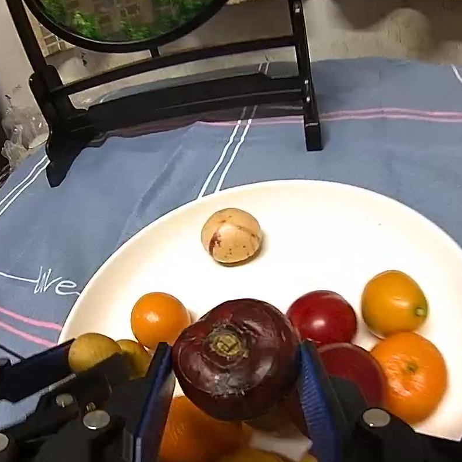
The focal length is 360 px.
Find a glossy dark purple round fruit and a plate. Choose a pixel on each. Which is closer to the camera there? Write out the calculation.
Glossy dark purple round fruit: at (235, 362), depth ≈ 10.5 cm
Plate: at (331, 236), depth ≈ 24.0 cm
Depths: 10.5 < 24.0
Closer: glossy dark purple round fruit
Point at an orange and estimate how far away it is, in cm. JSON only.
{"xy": [412, 362], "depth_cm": 13.9}
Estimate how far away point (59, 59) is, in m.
1.037
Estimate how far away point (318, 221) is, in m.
0.246
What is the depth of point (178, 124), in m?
0.444
